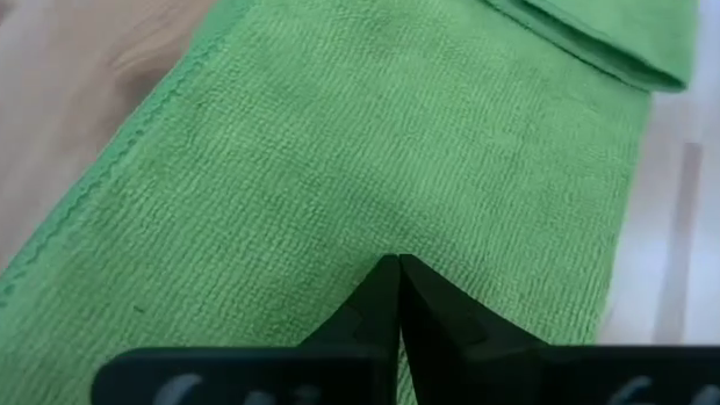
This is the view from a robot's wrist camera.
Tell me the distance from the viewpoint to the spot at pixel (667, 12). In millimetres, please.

around 144 millimetres

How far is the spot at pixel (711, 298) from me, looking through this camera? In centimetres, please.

around 13.3 centimetres

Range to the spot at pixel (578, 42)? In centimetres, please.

around 13.5 centimetres

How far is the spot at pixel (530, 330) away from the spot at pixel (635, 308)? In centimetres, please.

around 4.4 centimetres

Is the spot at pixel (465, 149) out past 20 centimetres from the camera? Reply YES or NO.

NO

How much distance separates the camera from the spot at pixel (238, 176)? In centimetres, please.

around 9.9 centimetres

